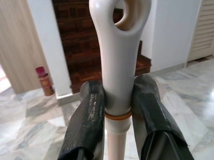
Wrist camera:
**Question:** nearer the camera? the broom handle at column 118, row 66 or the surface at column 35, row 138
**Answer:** the broom handle at column 118, row 66

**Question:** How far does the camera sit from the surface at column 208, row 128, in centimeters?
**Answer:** about 95.7 cm

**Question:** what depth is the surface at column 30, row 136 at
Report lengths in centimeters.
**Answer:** about 101.9 cm

